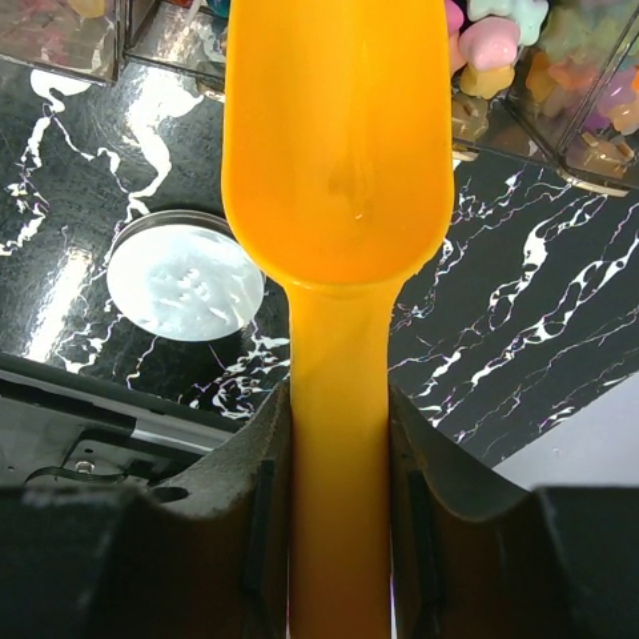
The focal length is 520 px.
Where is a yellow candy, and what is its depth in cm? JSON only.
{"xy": [477, 83], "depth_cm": 21.9}
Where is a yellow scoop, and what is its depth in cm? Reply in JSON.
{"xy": [340, 185], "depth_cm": 10.2}
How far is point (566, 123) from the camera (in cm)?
22.8
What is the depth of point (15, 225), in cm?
26.2
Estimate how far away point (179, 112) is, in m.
0.23
